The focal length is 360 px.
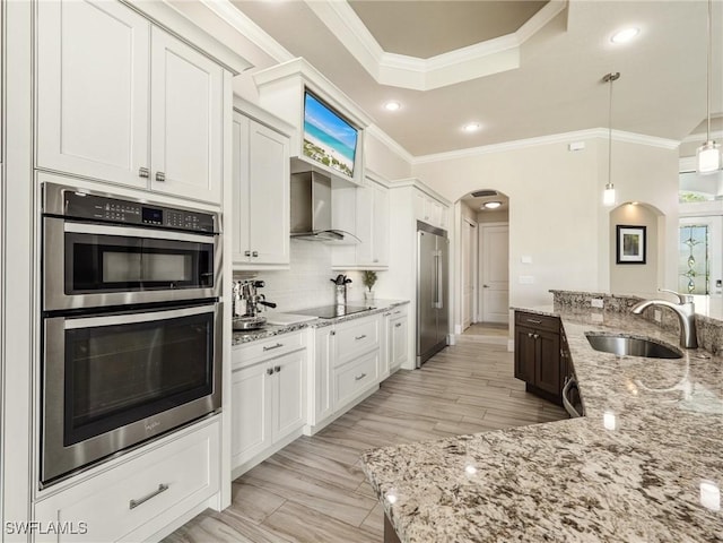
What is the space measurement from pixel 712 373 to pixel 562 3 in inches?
115

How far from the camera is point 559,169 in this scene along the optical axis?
17.1 feet

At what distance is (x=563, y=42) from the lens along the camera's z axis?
310cm

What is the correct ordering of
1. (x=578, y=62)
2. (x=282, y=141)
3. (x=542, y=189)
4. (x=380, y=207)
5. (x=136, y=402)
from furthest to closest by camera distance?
(x=542, y=189) → (x=380, y=207) → (x=578, y=62) → (x=282, y=141) → (x=136, y=402)

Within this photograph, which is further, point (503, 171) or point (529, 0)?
point (503, 171)

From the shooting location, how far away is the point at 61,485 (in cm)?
126

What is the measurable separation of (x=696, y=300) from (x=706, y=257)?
5437 millimetres

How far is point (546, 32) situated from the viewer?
310 centimetres

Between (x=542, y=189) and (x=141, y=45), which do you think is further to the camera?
(x=542, y=189)

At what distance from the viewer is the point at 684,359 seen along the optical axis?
1721mm

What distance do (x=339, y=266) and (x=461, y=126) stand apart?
263cm

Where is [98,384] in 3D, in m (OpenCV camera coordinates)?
(-0.99, 0.43, 1.36)

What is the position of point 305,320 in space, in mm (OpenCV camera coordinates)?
(-422, 371, 2715)

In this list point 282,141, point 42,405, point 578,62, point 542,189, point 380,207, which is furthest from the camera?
point 542,189

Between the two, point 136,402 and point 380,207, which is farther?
point 380,207

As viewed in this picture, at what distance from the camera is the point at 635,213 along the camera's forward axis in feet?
20.1

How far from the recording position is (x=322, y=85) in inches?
115

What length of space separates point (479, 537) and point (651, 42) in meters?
4.16

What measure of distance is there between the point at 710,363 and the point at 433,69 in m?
3.50

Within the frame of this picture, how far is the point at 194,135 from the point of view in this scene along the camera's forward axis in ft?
5.66

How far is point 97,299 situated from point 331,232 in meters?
2.15

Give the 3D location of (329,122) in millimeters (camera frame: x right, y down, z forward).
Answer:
(-281, -1294, 3133)

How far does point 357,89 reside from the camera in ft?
12.8
